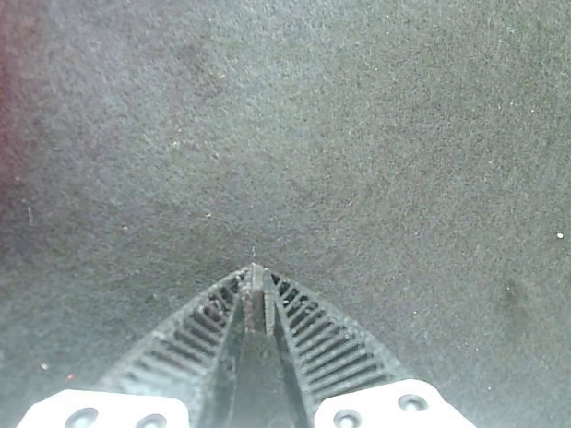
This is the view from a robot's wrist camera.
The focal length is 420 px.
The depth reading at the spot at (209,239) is 5.2in.
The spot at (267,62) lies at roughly 5.6in from the camera.
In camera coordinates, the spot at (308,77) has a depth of 5.7in.
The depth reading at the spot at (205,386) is 3.2in.
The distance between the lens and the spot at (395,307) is 5.7in.
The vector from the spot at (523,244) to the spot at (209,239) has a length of 4.5in.
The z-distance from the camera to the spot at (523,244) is 6.2in.
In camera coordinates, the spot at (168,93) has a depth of 5.3in.
